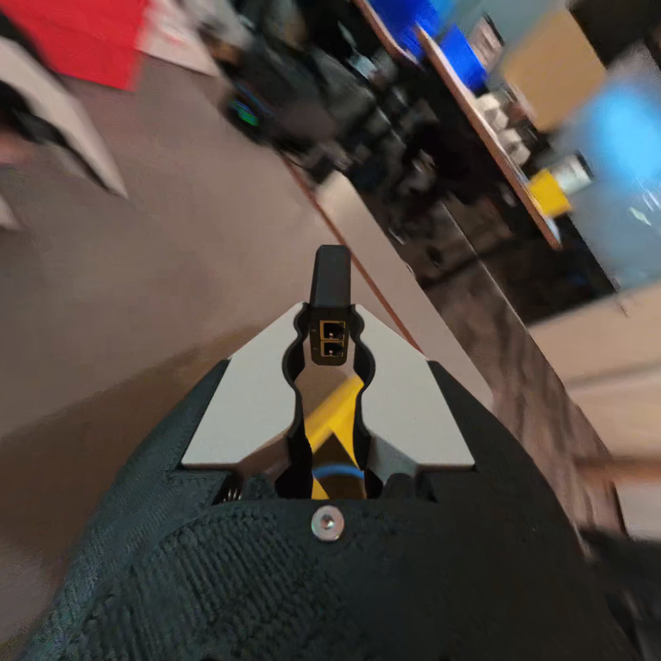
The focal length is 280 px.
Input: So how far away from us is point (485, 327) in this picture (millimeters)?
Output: 2787 millimeters.
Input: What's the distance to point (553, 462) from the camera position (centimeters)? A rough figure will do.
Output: 249 centimeters.
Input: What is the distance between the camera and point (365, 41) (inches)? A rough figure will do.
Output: 56 inches.
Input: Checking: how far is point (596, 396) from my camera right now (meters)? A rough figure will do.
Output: 3.52 meters.
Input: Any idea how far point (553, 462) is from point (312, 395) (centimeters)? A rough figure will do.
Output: 315 centimeters.
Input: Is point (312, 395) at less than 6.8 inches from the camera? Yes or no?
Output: No.
